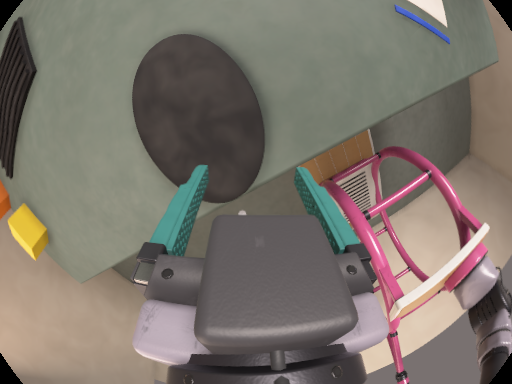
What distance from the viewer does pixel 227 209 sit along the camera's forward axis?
1.309 m

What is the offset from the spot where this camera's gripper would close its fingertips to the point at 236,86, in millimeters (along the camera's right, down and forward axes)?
(-23, -129, 54)

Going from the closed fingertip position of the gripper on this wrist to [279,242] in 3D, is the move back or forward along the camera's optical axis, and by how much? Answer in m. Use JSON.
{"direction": "back", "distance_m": 0.126}

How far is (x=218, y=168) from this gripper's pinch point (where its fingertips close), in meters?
0.129

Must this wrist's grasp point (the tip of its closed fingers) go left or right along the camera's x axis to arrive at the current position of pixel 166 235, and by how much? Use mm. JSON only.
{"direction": "left", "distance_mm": 41}

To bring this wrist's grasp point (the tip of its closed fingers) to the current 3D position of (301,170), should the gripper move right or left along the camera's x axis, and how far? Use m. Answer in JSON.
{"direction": "right", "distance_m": 0.045}

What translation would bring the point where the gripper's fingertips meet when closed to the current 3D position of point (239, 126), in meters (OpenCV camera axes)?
(-0.020, -0.078, 0.083)

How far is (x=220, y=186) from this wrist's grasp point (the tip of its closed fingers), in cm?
14.6

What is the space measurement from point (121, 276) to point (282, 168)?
2.638 meters

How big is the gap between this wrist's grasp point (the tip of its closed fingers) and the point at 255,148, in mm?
118

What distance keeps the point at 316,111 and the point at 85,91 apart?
427 millimetres

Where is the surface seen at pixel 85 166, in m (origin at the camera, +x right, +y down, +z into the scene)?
(-0.375, -0.056, 0.272)

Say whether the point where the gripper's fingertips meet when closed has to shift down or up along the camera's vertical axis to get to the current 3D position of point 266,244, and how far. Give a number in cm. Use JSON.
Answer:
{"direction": "down", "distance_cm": 2.9}

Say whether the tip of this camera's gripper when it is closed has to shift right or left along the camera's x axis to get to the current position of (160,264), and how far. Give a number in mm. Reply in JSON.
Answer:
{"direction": "left", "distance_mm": 31}

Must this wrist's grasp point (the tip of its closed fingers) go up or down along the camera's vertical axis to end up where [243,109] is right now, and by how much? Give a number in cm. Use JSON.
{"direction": "up", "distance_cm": 10.0}

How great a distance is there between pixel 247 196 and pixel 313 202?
114.5 centimetres

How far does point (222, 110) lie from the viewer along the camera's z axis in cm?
23.5

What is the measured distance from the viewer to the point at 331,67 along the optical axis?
0.737ft

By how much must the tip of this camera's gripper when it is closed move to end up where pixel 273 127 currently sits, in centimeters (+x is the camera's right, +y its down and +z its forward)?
(3.2, -8.6, 10.9)

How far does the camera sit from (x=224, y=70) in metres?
0.208
